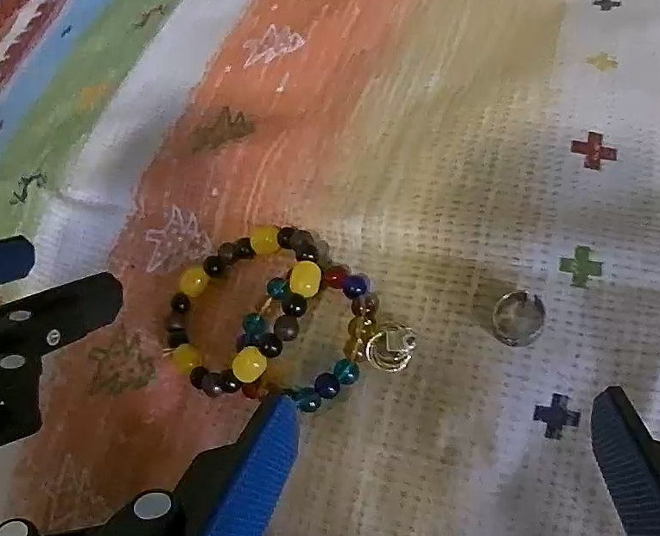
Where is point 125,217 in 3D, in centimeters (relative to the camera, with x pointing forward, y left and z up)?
(27.8, 11.4, 2.7)

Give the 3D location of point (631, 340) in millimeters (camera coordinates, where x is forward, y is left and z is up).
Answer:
(165, -105, -26)

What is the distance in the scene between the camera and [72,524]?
204 millimetres

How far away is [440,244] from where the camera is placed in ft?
0.681

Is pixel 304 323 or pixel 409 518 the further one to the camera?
pixel 304 323

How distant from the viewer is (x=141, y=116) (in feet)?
1.026

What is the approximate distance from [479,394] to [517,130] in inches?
4.64

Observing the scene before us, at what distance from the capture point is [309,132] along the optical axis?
0.261m

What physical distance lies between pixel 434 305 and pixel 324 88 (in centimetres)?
13.9

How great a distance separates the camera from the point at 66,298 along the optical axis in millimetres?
156

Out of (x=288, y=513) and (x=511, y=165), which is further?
(x=511, y=165)

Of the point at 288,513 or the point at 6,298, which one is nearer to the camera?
the point at 288,513

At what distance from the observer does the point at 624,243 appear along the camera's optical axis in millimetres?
180

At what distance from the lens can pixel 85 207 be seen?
29.2cm

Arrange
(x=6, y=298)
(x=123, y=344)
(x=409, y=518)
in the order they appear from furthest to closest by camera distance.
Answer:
(x=6, y=298) → (x=123, y=344) → (x=409, y=518)

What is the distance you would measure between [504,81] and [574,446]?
6.73 inches

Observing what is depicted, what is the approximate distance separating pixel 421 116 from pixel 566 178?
76 mm

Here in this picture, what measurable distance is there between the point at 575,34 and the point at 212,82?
0.690 ft

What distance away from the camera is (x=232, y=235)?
24.8cm

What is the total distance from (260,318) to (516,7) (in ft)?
0.706

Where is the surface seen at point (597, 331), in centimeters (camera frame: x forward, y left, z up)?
(17.1, -9.4, -2.3)

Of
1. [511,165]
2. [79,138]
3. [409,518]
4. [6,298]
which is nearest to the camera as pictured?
[409,518]

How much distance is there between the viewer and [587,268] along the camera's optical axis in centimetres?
18.1
